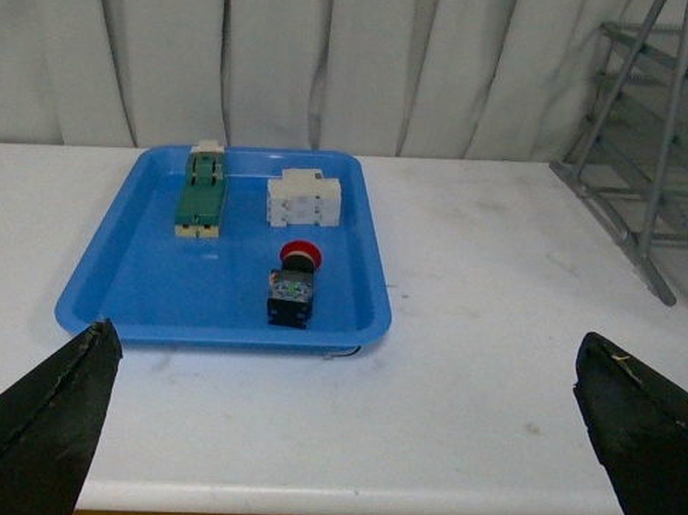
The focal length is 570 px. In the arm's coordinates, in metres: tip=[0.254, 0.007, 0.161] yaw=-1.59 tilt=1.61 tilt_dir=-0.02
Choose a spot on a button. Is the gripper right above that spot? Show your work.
Button: pixel (294, 284)
Spot straight below the gripper: below the image
Offset right in the image ≈ 0.004 m
Offset up in the image ≈ 0.307 m
Image right, in the arm's axes = (cos(yaw), sin(yaw)) = (cos(-1.59), sin(-1.59)) = (-0.019, -1.000)
Image up, in the arm's axes = (-sin(yaw), cos(yaw)) = (1.000, -0.019)
Move = offset right · image right + offset up · image up = 0.004 · (-0.019, -1.000) + 0.307 · (1.000, -0.019) = (0.307, -0.010) m
Target = tip + move = (0.254, 0.007) + (0.307, -0.010) = (0.561, -0.003) m
Distance to move = √(0.307² + (-0.010)²) = 0.307 m
Lined up (within 0.02 m)? 0.307 ≥ 0.02, so no
